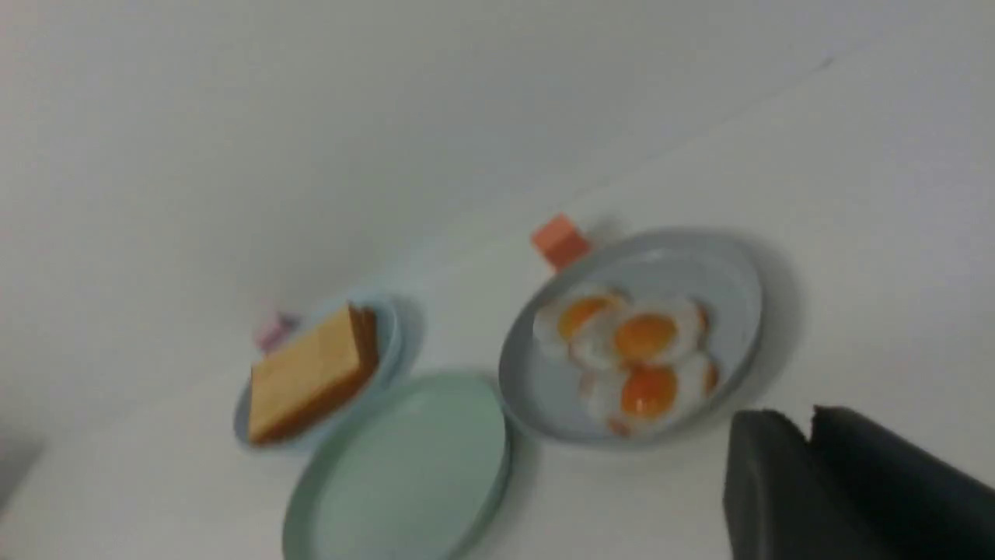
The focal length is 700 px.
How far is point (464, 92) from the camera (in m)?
0.565
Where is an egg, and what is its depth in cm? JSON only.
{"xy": [564, 317], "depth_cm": 51.3}
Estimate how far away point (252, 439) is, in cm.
60.4
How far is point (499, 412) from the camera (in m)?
0.479
